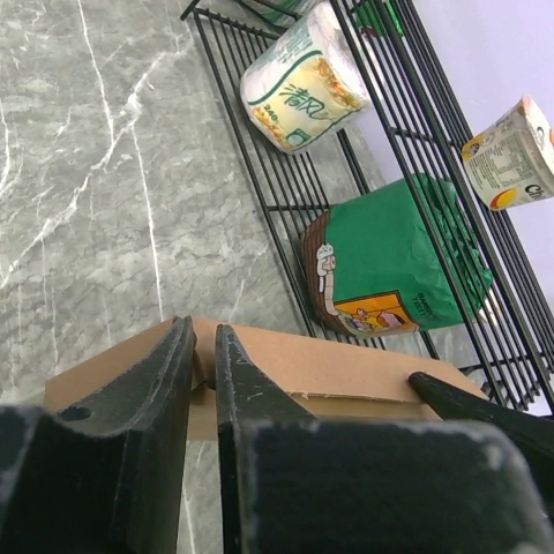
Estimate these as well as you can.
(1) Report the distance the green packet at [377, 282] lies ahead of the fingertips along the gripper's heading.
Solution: I'd say 13.9 cm.
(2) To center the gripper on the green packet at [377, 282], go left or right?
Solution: Easy: right.
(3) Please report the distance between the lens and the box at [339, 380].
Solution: 18.4 cm, roughly.
